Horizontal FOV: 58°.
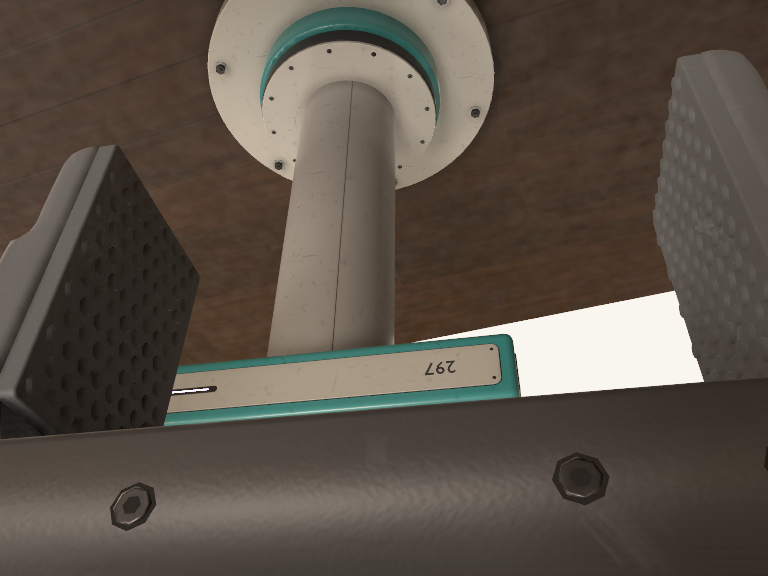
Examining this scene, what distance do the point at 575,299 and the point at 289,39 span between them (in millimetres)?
1075

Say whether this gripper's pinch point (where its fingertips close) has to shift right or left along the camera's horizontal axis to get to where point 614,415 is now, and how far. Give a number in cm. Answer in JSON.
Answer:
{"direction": "right", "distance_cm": 1.9}

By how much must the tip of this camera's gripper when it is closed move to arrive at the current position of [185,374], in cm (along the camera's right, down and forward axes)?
(-22.2, 11.5, 63.0)

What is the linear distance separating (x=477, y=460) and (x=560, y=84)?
4.561 ft

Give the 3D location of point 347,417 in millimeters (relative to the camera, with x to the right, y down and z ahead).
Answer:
(-4, 13, 70)

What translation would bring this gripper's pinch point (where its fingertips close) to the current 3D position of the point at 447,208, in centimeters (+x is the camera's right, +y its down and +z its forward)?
(14.6, -16.7, 148.2)

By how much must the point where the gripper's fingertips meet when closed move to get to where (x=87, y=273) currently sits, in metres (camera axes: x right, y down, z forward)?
(-0.050, 0.017, -0.021)

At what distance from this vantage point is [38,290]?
10.2 cm

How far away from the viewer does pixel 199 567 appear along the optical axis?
0.206 ft

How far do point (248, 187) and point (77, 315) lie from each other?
4.945ft

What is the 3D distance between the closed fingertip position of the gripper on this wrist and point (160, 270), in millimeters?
49

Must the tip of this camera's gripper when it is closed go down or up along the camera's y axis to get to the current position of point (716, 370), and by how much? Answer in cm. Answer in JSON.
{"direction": "down", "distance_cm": 3.2}

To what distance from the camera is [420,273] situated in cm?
179.5

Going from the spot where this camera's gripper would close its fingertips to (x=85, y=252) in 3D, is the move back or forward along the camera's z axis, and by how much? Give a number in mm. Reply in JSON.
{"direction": "back", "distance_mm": 21}

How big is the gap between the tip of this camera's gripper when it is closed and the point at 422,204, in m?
1.487

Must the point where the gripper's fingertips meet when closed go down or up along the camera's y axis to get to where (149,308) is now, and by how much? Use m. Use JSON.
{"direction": "down", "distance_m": 0.023}

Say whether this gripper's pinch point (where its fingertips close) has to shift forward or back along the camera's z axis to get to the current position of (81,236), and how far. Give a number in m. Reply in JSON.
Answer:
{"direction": "back", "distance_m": 0.021}

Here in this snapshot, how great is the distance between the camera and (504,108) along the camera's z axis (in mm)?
1393

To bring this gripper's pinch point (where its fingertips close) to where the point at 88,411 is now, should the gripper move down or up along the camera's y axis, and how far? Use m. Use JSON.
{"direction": "down", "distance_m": 0.039}

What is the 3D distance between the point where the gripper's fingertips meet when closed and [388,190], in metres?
0.953
